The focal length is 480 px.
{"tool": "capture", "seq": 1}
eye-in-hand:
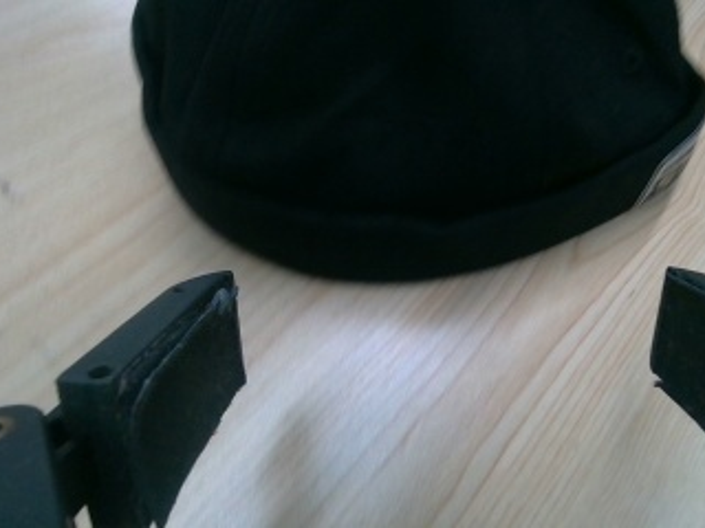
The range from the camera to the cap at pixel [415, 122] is one hundred thirty-one millimetres.
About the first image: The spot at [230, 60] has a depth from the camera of one hundred thirty-two millimetres.
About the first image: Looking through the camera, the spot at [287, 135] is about one hundred thirty-seven millimetres away.
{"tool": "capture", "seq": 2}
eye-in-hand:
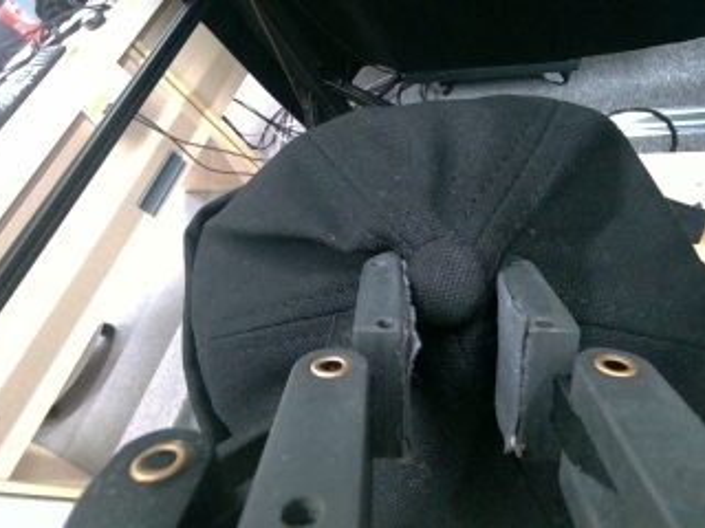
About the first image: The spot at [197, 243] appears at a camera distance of one hundred sixty-nine millimetres.
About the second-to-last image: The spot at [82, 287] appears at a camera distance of one hundred sixty-three millimetres.
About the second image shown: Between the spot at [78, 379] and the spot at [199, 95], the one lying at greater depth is the spot at [78, 379].
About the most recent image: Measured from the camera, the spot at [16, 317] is one thousand two hundred fifty-seven millimetres away.
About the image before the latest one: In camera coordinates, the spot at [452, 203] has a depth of one hundred forty-five millimetres.
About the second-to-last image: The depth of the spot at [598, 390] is one hundred thirty-five millimetres.
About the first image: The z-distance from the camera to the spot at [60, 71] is two hundred eighteen millimetres.
